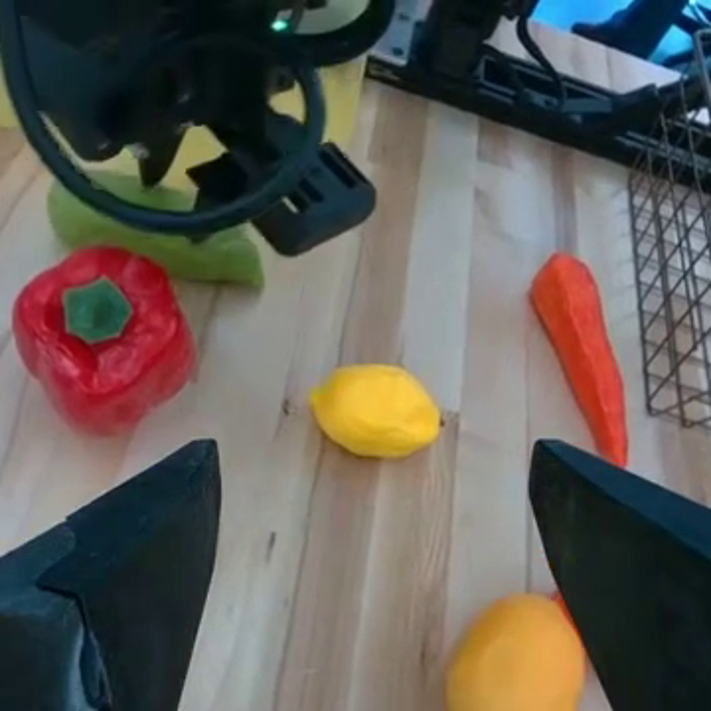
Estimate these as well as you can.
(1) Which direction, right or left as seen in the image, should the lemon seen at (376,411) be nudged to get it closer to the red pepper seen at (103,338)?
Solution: Left
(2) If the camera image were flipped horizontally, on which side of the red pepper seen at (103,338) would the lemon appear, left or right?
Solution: Left
